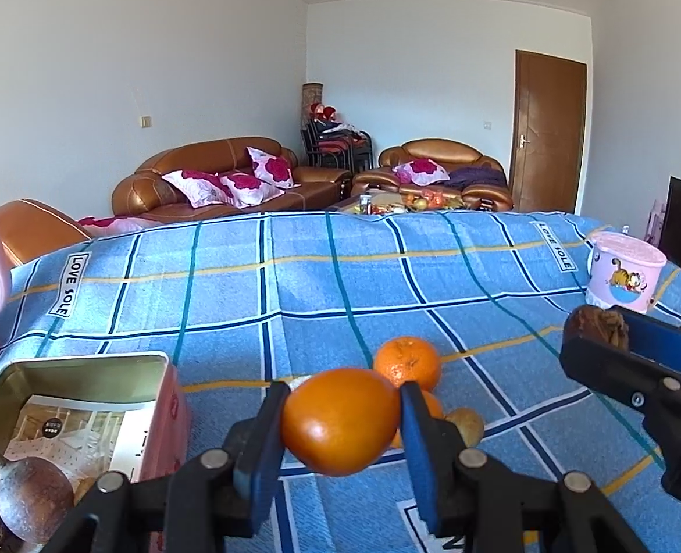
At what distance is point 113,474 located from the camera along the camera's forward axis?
0.202 ft

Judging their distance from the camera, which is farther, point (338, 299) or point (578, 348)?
point (338, 299)

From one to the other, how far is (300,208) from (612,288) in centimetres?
252.0

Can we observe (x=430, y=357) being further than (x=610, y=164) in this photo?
No

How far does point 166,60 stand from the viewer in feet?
7.327

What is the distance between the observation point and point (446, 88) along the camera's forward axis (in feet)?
11.873

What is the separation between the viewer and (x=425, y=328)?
0.997 ft

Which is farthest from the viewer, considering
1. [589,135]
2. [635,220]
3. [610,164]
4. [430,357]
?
[589,135]

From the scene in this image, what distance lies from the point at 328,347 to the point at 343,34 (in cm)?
467.4

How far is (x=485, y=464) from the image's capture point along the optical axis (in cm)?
7.1

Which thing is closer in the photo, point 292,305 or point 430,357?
point 430,357

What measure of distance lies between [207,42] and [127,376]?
11.173 ft

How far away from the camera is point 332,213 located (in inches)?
17.13

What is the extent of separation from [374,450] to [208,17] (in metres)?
3.617

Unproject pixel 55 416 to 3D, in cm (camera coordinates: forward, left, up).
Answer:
(18.2, 20.9, -9.7)

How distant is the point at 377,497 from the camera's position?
0.156 m

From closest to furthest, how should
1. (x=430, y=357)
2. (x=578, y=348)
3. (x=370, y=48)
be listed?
(x=578, y=348)
(x=430, y=357)
(x=370, y=48)

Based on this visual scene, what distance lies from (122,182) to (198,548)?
2.668m

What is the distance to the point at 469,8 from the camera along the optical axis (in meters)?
3.125

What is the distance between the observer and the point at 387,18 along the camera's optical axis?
350.7 cm

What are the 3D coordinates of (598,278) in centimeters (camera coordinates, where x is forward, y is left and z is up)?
(32.9, -29.3, 0.3)

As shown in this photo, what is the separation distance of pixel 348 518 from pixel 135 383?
158 mm

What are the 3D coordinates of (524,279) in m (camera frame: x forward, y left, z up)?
(0.391, -0.222, -0.001)
